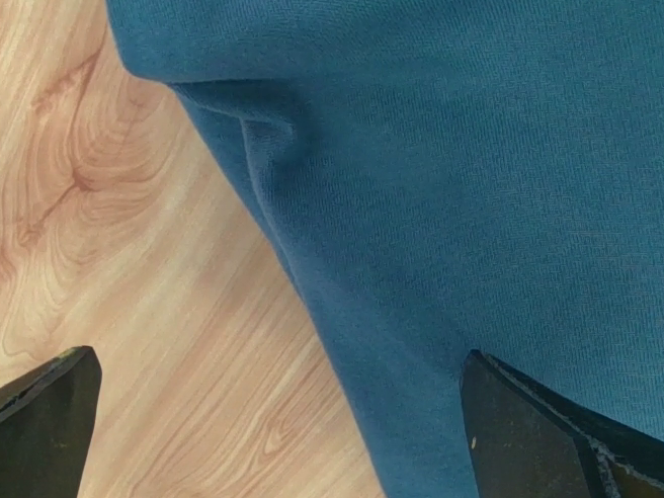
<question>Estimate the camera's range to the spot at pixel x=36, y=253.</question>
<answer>9 inches.</answer>
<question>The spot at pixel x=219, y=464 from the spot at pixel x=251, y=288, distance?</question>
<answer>3 inches.</answer>
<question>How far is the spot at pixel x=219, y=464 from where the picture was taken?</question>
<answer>9 inches.</answer>
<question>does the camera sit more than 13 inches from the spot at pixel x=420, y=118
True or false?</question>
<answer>False.</answer>
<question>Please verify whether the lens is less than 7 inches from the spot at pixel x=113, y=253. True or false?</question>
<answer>False.</answer>
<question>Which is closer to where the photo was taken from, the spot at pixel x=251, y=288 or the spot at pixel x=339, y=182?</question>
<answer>The spot at pixel x=339, y=182.</answer>
